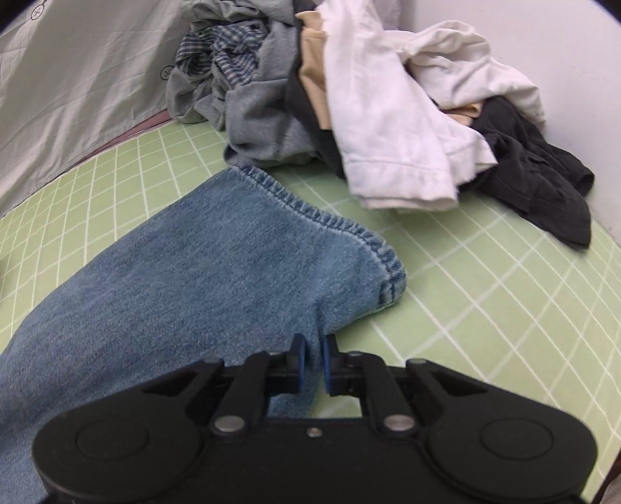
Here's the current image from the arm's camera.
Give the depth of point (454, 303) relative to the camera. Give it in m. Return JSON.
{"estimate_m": 0.177}
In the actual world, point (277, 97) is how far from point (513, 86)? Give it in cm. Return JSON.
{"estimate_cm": 26.9}
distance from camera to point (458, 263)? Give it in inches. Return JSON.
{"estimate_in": 7.8}
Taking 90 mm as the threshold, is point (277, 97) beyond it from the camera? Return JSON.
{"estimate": true}
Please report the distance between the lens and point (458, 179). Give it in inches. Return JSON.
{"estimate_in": 7.4}
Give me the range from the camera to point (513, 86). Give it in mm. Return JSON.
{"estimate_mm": 224}
